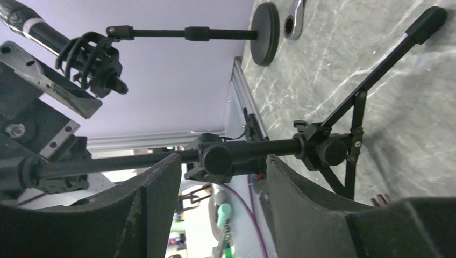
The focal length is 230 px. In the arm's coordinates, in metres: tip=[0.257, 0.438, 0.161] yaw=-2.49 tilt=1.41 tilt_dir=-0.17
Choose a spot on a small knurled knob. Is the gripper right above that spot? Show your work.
Small knurled knob: at (331, 150)
Going straight down, the gripper lands at: (407, 149)
Gap right in the image ≈ -0.017 m
Gap up in the image ≈ -0.001 m
Image right, in the arm's axes = (cos(yaw), sin(yaw)) = (cos(-2.49), sin(-2.49)) = (-0.795, -0.606)
Image up, in the arm's axes = (-sin(yaw), cos(yaw)) = (0.606, -0.795)
Move = gap right · image right + gap up · image up = -0.017 · (-0.795, -0.606) + (-0.001) · (0.606, -0.795) = (0.013, 0.011) m
Target = tip + move = (0.257, 0.438) + (0.013, 0.011) = (0.270, 0.449) m
Length of the move = √(0.013² + 0.011²) = 0.017 m
Lined up (within 0.02 m)? 0.017 < 0.02, so yes
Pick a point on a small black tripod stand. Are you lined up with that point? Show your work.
Small black tripod stand: at (263, 33)
Going straight down, the gripper lands at: (407, 149)
Gap right in the image ≈ -0.244 m
Gap up in the image ≈ 0.166 m
Image right, in the arm's axes = (cos(yaw), sin(yaw)) = (cos(-2.49), sin(-2.49)) = (-0.795, -0.606)
Image up, in the arm's axes = (-sin(yaw), cos(yaw)) = (0.606, -0.795)
Move = gap right · image right + gap up · image up = -0.244 · (-0.795, -0.606) + 0.166 · (0.606, -0.795) = (0.295, 0.016) m
Target = tip + move = (0.257, 0.438) + (0.295, 0.016) = (0.552, 0.454) m
Length of the move = √(0.295² + 0.016²) = 0.295 m
Lined up (within 0.02 m)? 0.295 ≥ 0.02, so no
